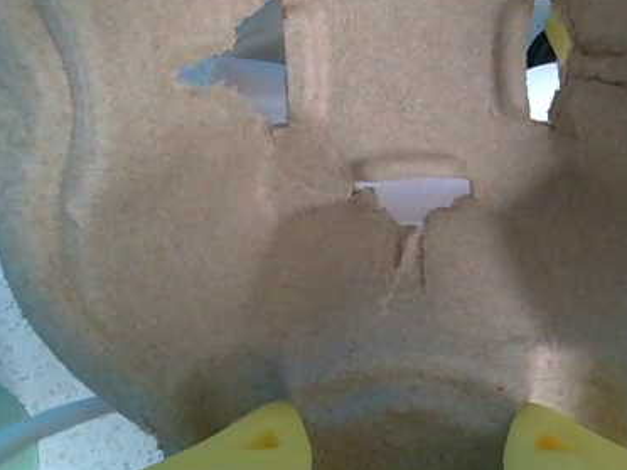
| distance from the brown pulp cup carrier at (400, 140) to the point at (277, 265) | 1.2 in. |
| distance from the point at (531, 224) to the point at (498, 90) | 1.0 in. |
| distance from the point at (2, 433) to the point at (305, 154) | 12.5 in. |
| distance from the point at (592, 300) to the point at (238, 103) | 2.4 in. |
